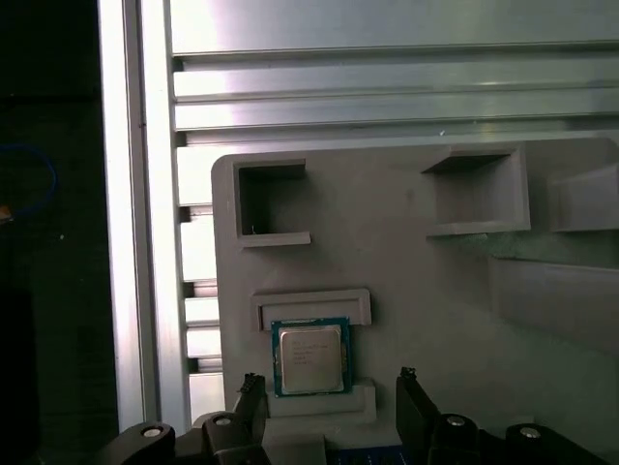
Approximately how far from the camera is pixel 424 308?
0.648 feet

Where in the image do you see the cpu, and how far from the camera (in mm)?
(309, 356), 181 mm

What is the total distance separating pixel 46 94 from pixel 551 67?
120.3 centimetres

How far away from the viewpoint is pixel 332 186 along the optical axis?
0.196 metres

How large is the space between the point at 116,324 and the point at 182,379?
4.5cm

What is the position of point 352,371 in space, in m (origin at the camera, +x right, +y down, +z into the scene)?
(0.022, 0.068, 0.195)

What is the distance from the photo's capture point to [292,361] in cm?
18.1

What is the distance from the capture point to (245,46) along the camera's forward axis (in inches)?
7.94

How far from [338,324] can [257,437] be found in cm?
7.3

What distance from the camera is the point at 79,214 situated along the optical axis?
1.025 meters

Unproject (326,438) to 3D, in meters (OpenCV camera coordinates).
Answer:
(0.008, 0.103, 0.196)

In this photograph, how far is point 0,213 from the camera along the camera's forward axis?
101.6 cm

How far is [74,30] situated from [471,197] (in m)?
1.213

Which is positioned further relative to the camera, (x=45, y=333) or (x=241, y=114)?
(x=45, y=333)

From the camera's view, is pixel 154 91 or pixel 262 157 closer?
pixel 262 157

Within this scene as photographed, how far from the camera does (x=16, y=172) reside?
102.0cm

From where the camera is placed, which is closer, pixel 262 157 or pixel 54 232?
pixel 262 157

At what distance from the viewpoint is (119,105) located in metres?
0.199
